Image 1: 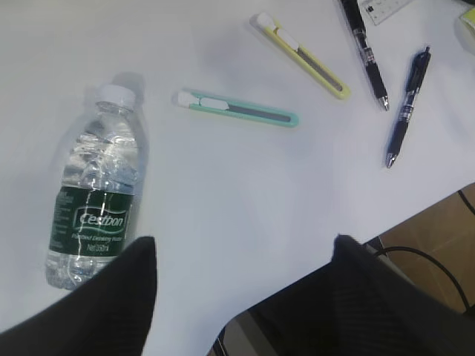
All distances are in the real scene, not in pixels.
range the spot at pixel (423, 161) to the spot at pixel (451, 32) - 16 centimeters.
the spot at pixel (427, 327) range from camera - 7 centimeters.
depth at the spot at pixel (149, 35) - 37 centimeters.
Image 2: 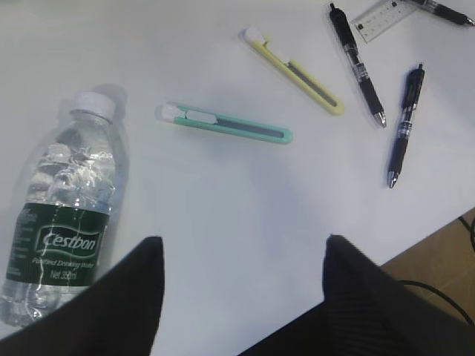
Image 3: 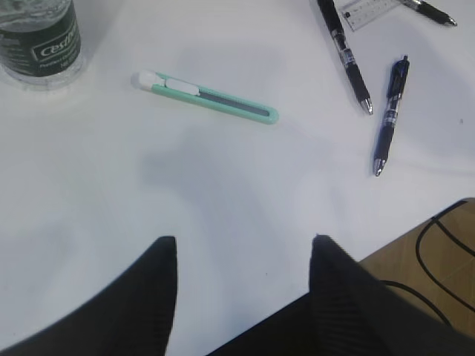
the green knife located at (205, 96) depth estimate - 32 centimeters.
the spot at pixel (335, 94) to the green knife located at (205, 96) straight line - 14 centimeters.
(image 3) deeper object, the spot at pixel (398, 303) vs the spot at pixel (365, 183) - The spot at pixel (365, 183).
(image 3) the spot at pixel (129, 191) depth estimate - 29 centimeters.
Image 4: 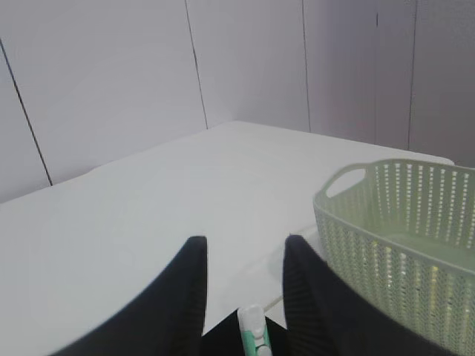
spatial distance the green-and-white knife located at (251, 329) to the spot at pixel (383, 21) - 137 centimeters.
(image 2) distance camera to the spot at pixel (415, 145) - 39 centimeters.
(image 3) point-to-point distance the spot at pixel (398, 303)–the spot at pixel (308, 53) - 33 centimeters.
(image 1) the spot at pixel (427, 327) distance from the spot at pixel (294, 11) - 39 centimeters.
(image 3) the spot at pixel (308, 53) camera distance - 38 centimeters.
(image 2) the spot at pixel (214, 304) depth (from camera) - 32 centimeters.
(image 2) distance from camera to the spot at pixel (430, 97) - 41 centimeters.
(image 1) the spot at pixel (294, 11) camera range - 40 centimeters.
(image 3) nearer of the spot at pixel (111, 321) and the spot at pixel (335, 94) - The spot at pixel (111, 321).
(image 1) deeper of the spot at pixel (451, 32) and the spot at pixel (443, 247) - The spot at pixel (443, 247).
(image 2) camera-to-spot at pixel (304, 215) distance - 35 centimeters.
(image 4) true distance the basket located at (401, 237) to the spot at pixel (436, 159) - 26 centimeters.
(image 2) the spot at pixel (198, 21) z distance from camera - 37 centimeters.
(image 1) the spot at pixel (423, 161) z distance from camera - 41 centimeters.
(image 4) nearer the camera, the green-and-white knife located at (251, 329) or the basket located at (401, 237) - The green-and-white knife.
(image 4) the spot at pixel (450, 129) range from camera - 138 centimeters.
